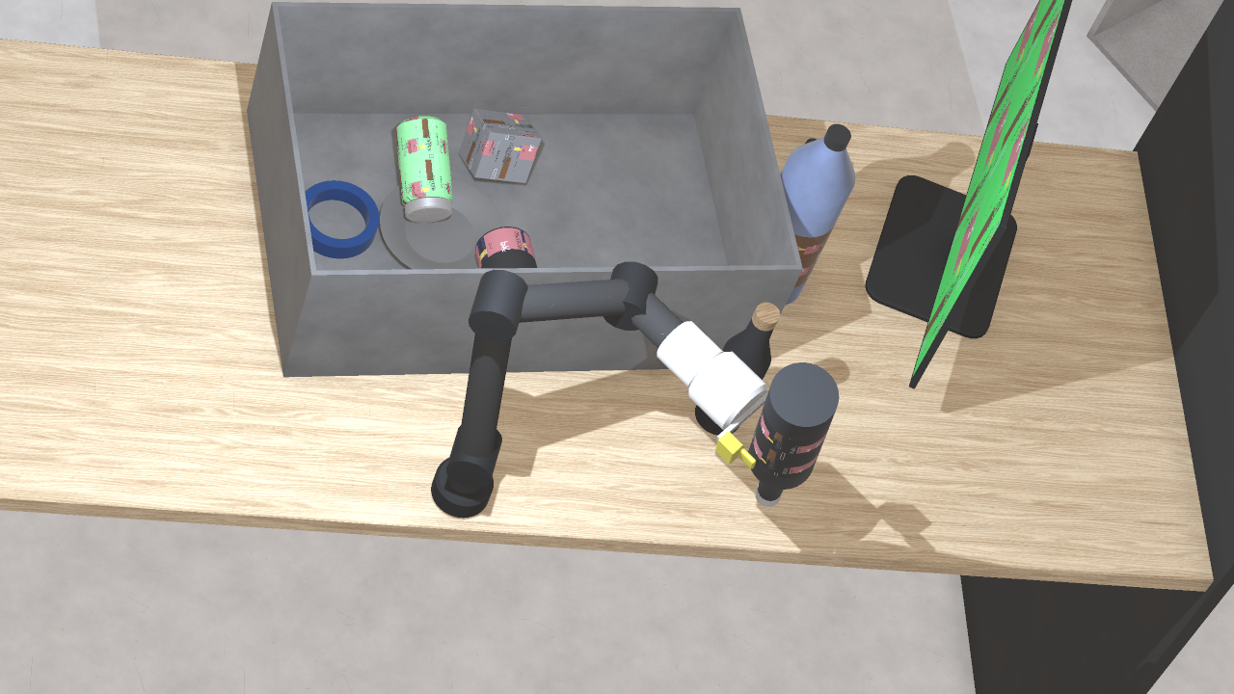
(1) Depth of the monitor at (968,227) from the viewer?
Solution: 405 centimetres
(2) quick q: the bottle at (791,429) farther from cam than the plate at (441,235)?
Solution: no
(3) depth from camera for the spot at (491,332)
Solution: 358 centimetres
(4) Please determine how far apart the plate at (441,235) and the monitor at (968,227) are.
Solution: 66 centimetres
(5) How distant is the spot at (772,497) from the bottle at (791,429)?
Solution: 26 centimetres
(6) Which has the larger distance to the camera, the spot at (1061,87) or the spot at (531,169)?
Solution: the spot at (1061,87)
